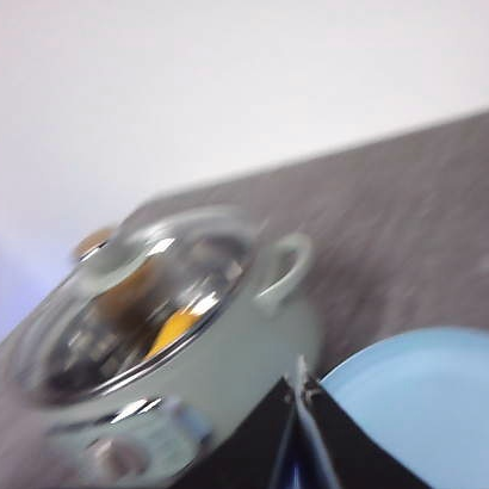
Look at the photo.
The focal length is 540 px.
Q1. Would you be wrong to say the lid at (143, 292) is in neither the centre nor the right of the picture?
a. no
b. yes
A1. a. no

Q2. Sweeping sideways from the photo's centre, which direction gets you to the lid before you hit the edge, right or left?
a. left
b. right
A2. a. left

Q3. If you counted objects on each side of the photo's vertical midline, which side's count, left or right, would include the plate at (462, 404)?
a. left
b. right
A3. b. right

